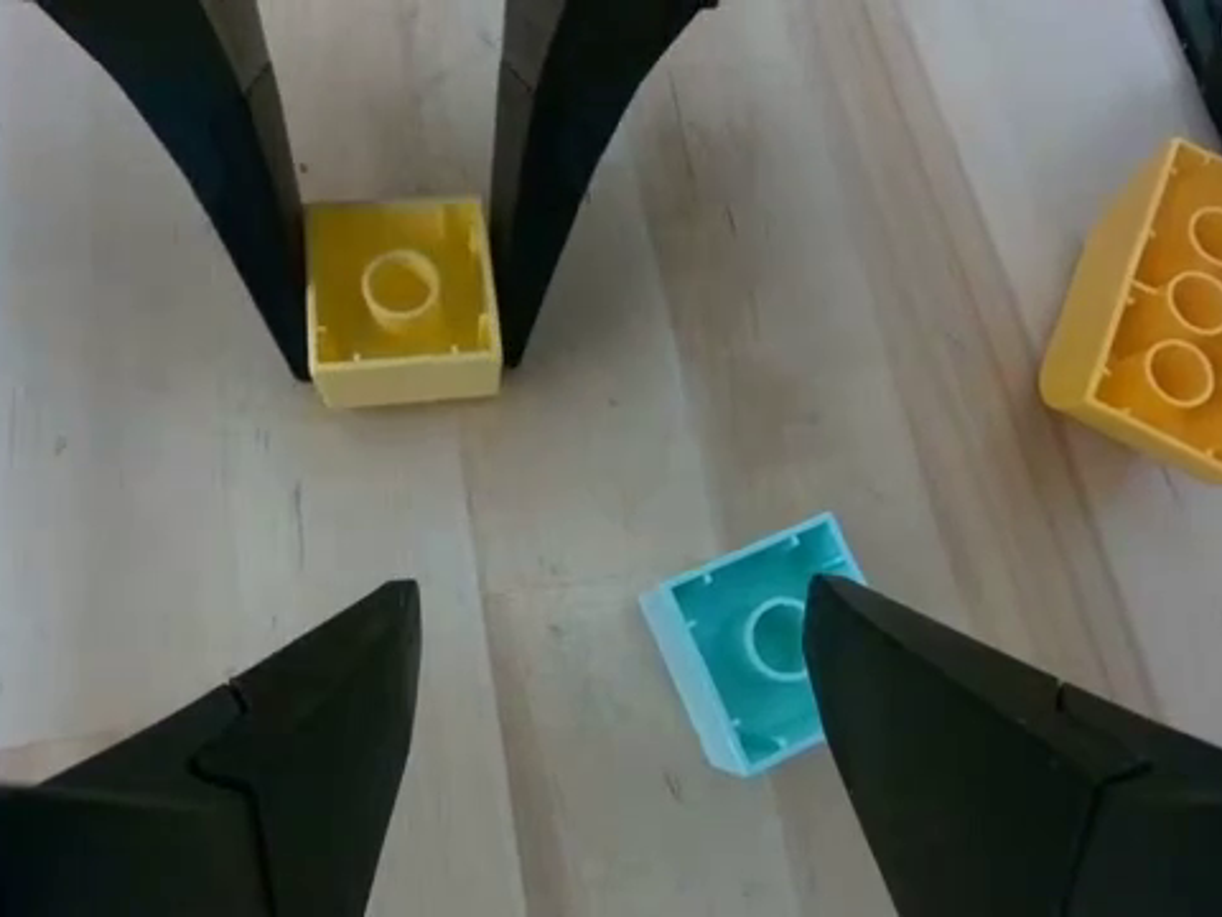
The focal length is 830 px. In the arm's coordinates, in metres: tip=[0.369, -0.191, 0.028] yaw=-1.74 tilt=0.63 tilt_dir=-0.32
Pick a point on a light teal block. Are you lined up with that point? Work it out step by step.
Light teal block: pixel (757, 645)
Going straight down, the gripper lands at: (577, 634)
Error right in the picture: about 0.026 m
Error up in the picture: about -0.004 m
Picture right, in the arm's axes = (cos(yaw), sin(yaw)) = (cos(-1.74), sin(-1.74)) = (-0.168, -0.986)
Picture up, in the arm's axes = (-sin(yaw), cos(yaw)) = (0.986, -0.168)
Move = error right * picture right + error up * picture up = 0.026 * (-0.168, -0.986) + (-0.004) * (0.986, -0.168) = (-0.008, -0.025) m
Goal = tip + move = (0.369, -0.191) + (-0.008, -0.025) = (0.361, -0.216) m
Distance to move = sqrt((-0.008)^2 + (-0.025)^2) = 0.026 m
Lined up (within 0.02 m)? 0.026 >= 0.02, so no
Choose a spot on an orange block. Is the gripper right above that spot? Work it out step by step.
Orange block: pixel (1177, 312)
Going straight down, the gripper lands at: (577, 634)
Error right in the picture: about 0.110 m
Error up in the picture: about 0.057 m
Picture right, in the arm's axes = (cos(yaw), sin(yaw)) = (cos(-1.74), sin(-1.74)) = (-0.168, -0.986)
Picture up, in the arm's axes = (-sin(yaw), cos(yaw)) = (0.986, -0.168)
Move = error right * picture right + error up * picture up = 0.110 * (-0.168, -0.986) + 0.057 * (0.986, -0.168) = (0.038, -0.118) m
Goal = tip + move = (0.369, -0.191) + (0.038, -0.118) = (0.407, -0.309) m
Distance to move = sqrt(0.038^2 + (-0.118)^2) = 0.124 m
Lined up (within 0.02 m)? 0.124 >= 0.02, so no
